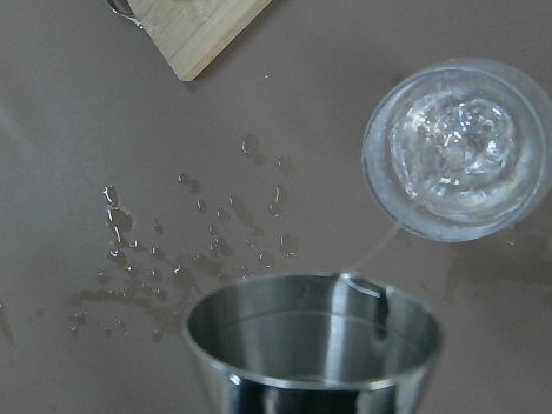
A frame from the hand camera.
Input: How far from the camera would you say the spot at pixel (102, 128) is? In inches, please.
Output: Somewhere near 20.2 in.
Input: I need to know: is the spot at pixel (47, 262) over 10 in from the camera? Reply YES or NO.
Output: YES
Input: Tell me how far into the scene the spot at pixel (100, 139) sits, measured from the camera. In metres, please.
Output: Looks like 0.516 m.
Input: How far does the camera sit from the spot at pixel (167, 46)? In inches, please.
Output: It's about 17.6 in away.
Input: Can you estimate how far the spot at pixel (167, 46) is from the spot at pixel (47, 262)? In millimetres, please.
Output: Close to 276 mm.
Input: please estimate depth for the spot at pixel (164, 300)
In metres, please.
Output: Looks like 0.514 m.
